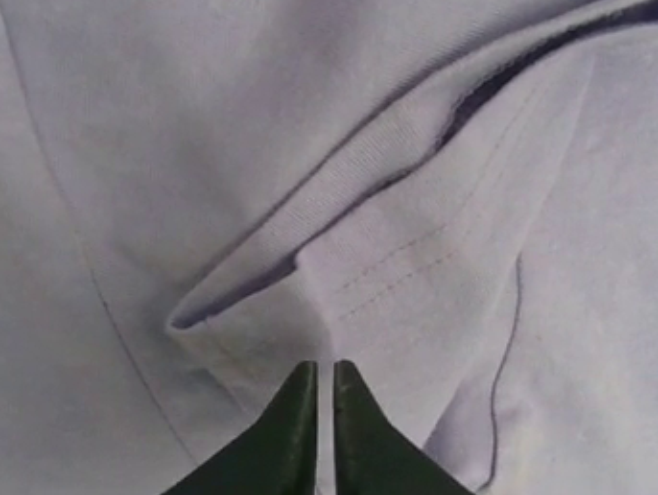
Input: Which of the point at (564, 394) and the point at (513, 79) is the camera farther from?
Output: The more distant is the point at (564, 394).
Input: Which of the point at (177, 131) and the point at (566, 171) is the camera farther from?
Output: The more distant is the point at (566, 171).
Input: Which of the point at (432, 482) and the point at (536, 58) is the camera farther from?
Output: The more distant is the point at (536, 58).
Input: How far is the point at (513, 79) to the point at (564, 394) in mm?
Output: Around 89 millimetres.
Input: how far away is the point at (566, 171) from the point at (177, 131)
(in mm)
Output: Estimated: 87 millimetres.
